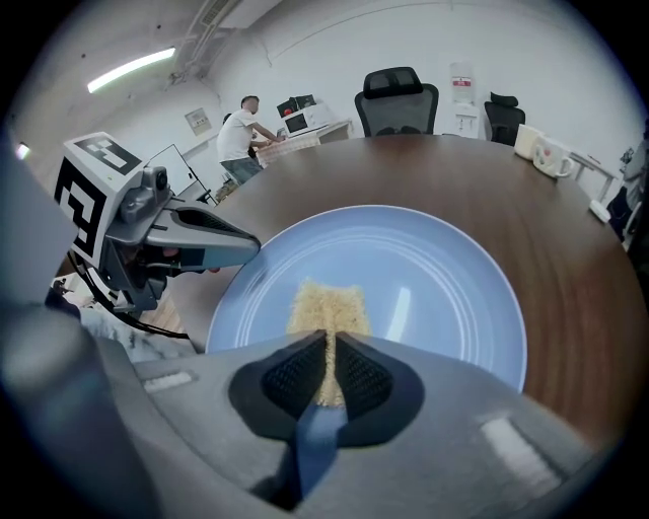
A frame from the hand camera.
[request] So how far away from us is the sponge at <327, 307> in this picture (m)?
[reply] 0.125 m.
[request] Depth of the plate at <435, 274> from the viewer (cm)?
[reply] 12.0 cm.
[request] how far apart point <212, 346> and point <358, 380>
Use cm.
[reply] 13.1 cm.
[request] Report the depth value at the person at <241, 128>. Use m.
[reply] 1.318 m.
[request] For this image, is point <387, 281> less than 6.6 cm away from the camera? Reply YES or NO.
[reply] NO.
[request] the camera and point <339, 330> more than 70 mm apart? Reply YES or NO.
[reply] YES.
